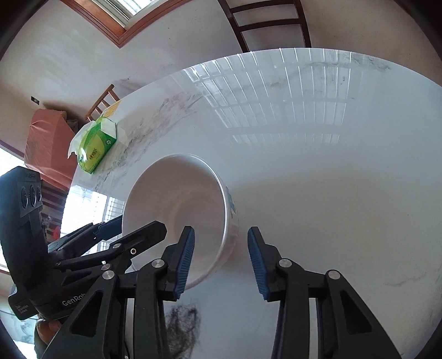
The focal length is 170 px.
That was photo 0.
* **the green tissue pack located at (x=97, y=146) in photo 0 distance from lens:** 0.332 meters
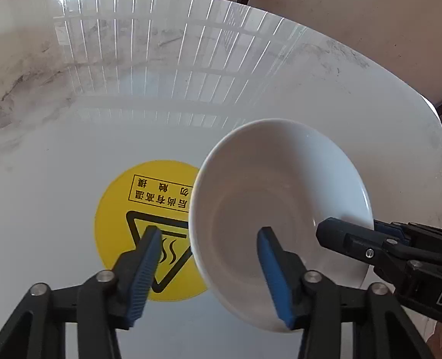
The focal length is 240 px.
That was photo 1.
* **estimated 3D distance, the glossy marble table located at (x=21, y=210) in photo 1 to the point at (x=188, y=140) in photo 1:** 0.141 meters
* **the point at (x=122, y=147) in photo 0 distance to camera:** 0.327 meters
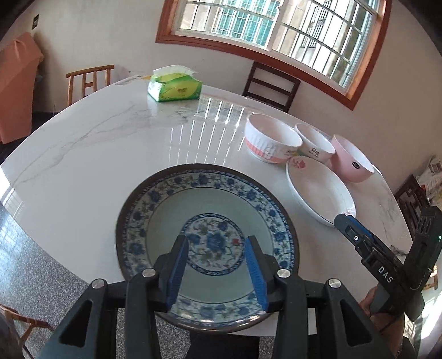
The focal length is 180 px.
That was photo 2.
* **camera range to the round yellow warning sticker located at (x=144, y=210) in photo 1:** 0.152 meters
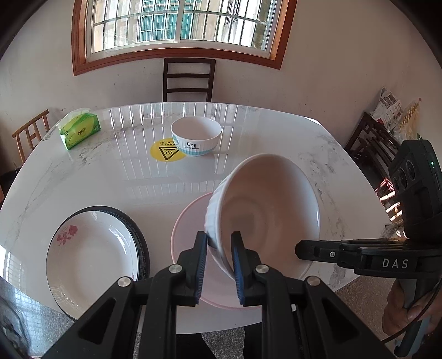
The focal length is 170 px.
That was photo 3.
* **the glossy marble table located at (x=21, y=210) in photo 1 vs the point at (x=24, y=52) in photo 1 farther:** the point at (x=24, y=52) in photo 1
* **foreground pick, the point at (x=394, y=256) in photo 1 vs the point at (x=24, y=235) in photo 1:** the point at (x=394, y=256) in photo 1
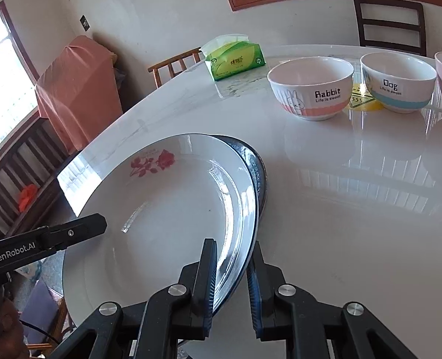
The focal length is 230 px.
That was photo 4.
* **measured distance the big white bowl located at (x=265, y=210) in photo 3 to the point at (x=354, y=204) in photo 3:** 0.386 meters
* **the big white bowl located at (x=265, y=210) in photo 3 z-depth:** 0.182 meters
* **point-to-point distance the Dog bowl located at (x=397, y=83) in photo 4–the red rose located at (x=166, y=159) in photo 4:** 0.269 meters
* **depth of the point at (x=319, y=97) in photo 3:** 1.231 meters
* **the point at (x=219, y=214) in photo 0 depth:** 0.164 meters
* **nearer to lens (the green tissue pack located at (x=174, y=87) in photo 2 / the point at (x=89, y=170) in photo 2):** the point at (x=89, y=170) in photo 2
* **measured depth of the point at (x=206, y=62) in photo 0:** 0.299 meters
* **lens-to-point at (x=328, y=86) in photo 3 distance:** 1.140 meters
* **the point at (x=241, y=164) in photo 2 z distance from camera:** 0.309 meters
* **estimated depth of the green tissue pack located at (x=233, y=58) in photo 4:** 0.480 meters
